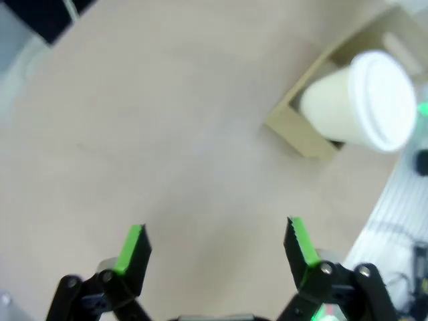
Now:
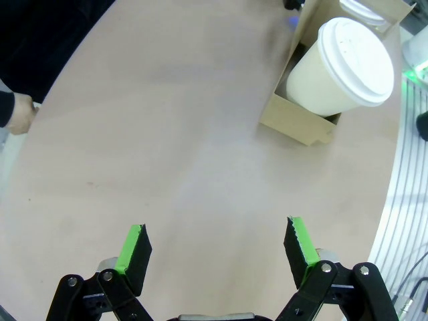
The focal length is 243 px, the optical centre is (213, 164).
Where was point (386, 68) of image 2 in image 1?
[405, 118]
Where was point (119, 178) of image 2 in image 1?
[113, 148]
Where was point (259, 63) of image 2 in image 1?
[279, 63]
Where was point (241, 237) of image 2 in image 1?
[221, 231]
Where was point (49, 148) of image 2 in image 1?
[48, 102]
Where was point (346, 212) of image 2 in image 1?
[324, 230]
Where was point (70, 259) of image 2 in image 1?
[51, 219]
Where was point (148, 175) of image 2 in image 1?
[143, 151]
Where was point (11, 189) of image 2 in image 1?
out of view
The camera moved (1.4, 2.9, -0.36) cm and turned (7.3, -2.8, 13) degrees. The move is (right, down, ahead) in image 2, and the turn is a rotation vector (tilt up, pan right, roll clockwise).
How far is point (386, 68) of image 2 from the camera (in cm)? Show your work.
Same point in image 1: (405, 118)
Lens distortion: too large to triangulate
Depth by eye ≈ 17.5 cm
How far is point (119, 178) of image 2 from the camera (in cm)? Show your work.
Same point in image 1: (113, 148)
Lens distortion: too large to triangulate
Depth by eye ≈ 33.2 cm
